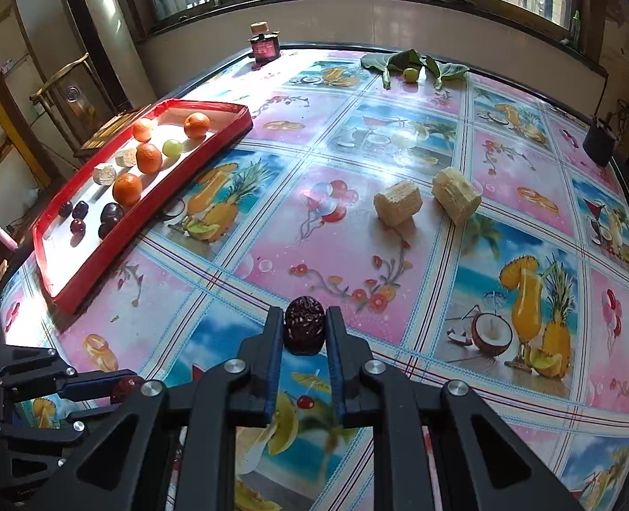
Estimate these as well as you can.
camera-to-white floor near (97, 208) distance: 0.259 m
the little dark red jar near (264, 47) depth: 0.430 m
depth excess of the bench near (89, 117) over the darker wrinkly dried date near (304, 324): 0.927 m
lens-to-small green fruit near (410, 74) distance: 0.328 m
